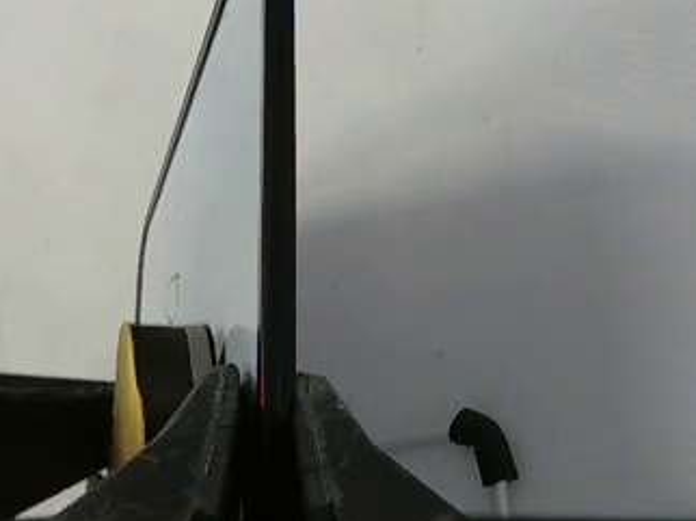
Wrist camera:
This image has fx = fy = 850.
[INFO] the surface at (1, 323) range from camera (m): 0.441
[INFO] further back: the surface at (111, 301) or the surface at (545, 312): surface at (111, 301)
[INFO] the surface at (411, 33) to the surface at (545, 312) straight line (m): 0.124
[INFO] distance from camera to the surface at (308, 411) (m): 0.117
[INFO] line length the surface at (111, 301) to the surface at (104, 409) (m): 0.227
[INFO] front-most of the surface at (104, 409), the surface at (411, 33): surface at (104, 409)
